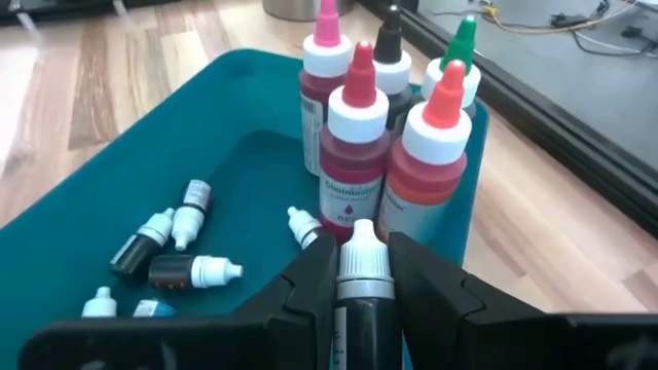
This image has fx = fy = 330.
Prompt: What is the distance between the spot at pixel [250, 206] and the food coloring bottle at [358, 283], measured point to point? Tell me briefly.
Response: Close to 15.8 cm.

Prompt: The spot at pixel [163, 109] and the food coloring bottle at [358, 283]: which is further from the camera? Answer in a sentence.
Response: I'd go with the spot at pixel [163, 109].

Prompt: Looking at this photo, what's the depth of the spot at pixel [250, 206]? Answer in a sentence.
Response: It's 23.1 cm away.

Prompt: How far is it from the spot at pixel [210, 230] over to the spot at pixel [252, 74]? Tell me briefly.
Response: Approximately 12.0 cm.

